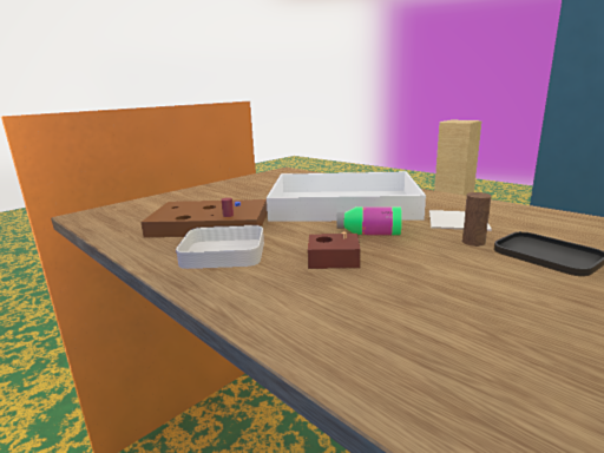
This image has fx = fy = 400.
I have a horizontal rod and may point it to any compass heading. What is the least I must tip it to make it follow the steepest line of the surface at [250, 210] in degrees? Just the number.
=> 0
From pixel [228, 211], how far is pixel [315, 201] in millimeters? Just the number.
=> 171
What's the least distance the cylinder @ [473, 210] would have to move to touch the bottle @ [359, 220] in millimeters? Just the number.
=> 99
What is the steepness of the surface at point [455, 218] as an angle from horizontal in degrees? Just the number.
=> 0
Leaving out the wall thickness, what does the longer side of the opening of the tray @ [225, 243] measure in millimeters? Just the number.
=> 124
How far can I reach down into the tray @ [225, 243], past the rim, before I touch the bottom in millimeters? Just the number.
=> 25
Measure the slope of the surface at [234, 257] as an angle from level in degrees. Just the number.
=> 90
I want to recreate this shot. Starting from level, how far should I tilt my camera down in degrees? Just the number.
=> 19
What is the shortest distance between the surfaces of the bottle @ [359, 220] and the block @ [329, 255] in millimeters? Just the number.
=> 54
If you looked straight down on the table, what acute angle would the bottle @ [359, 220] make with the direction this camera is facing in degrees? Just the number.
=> 81
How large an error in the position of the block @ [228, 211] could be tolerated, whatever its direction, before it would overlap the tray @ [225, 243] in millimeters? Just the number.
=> 22
